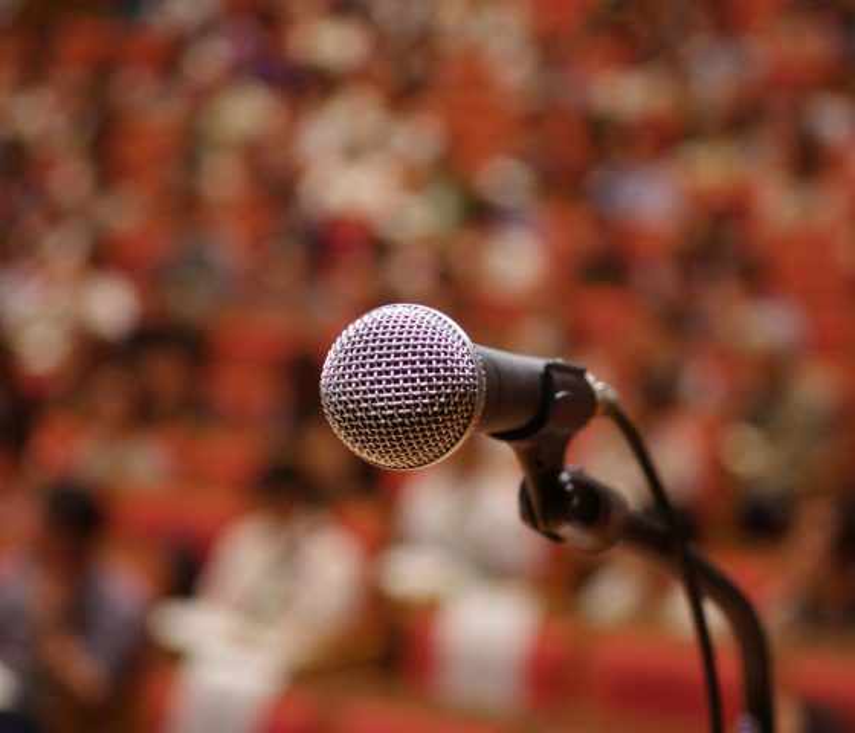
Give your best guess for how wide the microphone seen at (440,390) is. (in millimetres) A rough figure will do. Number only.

47

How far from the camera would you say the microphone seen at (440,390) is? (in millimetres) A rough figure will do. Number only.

529

